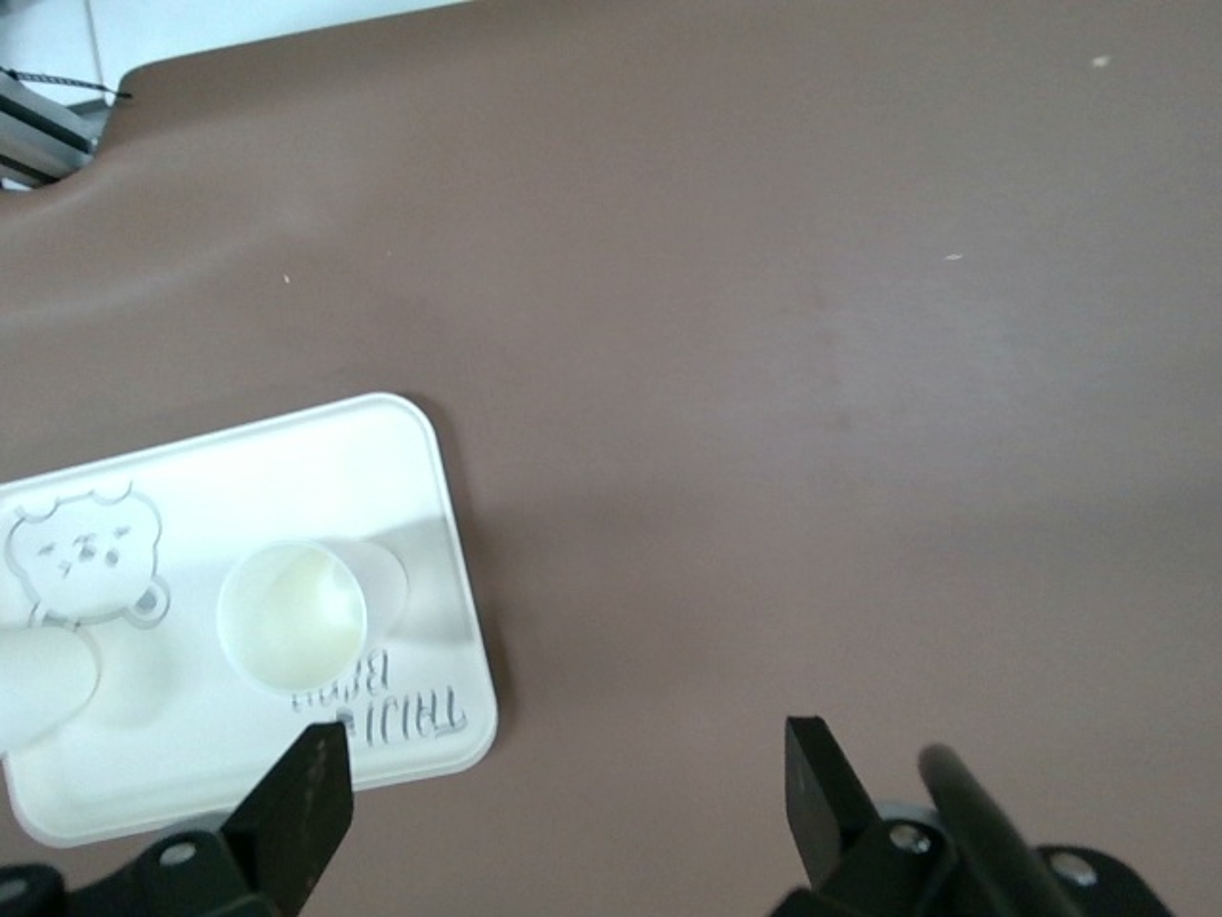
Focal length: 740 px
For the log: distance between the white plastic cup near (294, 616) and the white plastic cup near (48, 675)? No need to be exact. Around 146 mm.
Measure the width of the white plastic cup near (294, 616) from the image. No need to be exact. I'd say 97 mm.
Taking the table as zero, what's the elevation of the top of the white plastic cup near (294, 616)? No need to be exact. Its top is 78 mm up.
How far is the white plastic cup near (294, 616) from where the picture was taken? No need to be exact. 427 mm from the camera.
